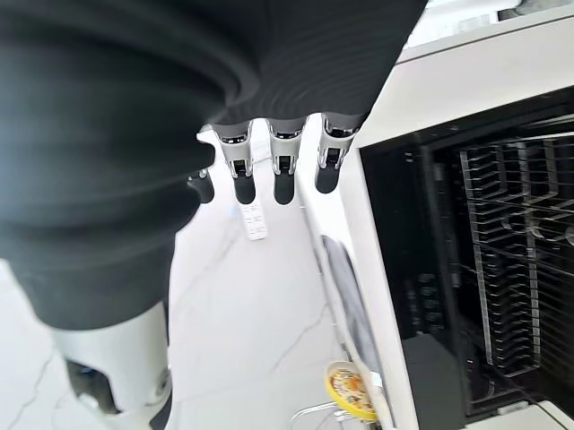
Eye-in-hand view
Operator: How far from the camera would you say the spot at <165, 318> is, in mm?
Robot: It's 74 mm away.
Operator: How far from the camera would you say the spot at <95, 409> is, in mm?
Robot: It's 70 mm away.
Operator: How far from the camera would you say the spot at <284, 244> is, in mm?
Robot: It's 921 mm away.
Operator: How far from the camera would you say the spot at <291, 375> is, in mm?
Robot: It's 972 mm away.
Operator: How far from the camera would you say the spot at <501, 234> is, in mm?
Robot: It's 437 mm away.
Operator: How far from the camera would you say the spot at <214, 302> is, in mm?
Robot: It's 923 mm away.
